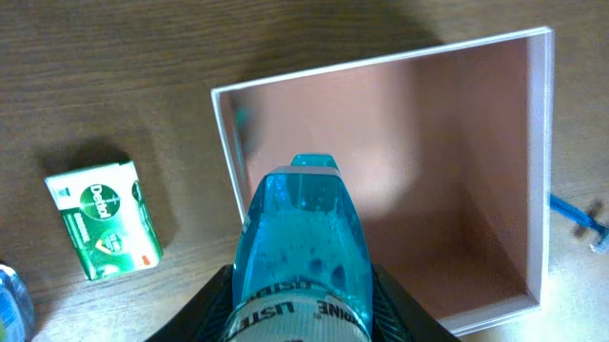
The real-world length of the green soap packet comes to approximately 86 mm.
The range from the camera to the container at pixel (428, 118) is 275 mm.
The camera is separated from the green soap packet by 225 mm.
